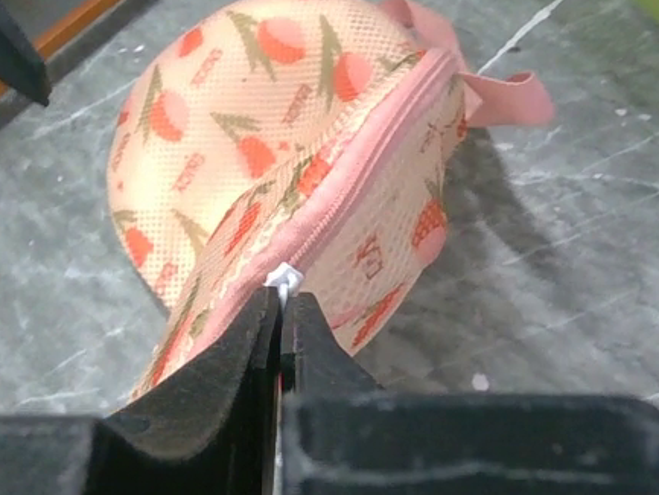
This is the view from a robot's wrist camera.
Is the surface at (635,306) in front of the laundry bag at (265,151), as seen from the camera? Nope.
Identify whichever of the surface at (344,137) and the surface at (544,299) lies farther from the camera. The surface at (544,299).
hey which is further back, the surface at (262,249) or the surface at (498,142) The surface at (498,142).
From where this photo was taken, how far away is the surface at (408,86) in m? Approx. 0.169 meters.
Compute the depth of the surface at (612,294) in camera coordinates. Measure in m. Approx. 0.286 meters.
Please compute the straight-line distance between the surface at (262,249) and the laundry bag at (265,151). Measure in m. Approx. 0.053 meters.
